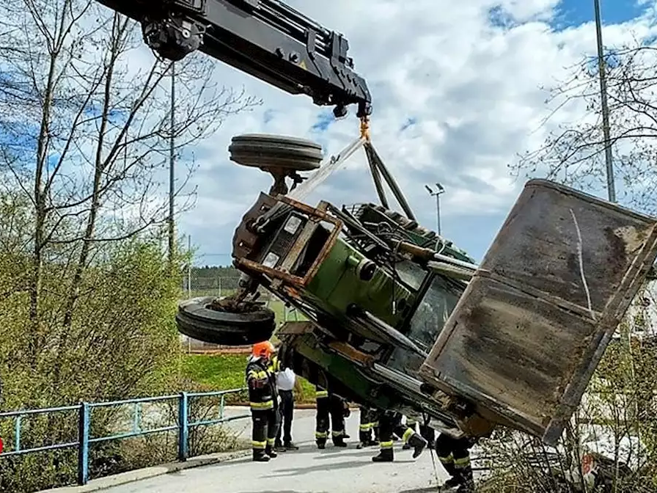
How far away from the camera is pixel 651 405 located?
508cm

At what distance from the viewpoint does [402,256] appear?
524cm

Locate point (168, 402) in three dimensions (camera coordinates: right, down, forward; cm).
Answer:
(-223, 218, 1077)

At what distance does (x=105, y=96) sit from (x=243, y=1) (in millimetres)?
7123

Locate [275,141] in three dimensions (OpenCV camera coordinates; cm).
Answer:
(-36, -71, 520)

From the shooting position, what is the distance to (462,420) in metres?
3.41

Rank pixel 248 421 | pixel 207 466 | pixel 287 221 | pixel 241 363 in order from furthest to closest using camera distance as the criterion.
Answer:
1. pixel 241 363
2. pixel 248 421
3. pixel 207 466
4. pixel 287 221

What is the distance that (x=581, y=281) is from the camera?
129 inches

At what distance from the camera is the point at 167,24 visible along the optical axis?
15.7 ft

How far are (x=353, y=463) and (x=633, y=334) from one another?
5289 mm

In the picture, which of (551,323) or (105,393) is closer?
(551,323)

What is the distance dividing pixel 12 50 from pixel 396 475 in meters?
6.29

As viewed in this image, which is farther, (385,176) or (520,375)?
(385,176)

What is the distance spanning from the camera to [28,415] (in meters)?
8.70

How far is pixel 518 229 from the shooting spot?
3.48 meters

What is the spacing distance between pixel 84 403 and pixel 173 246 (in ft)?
12.8

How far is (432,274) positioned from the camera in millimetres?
5363

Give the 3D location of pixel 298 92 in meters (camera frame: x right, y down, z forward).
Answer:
(-0.24, -1.22, 6.10)

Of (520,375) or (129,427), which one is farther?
(129,427)

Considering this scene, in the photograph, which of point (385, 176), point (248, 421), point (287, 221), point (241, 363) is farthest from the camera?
point (241, 363)

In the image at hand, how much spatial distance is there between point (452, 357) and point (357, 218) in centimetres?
234

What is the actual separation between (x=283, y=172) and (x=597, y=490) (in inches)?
125

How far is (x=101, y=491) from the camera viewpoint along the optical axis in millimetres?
8385
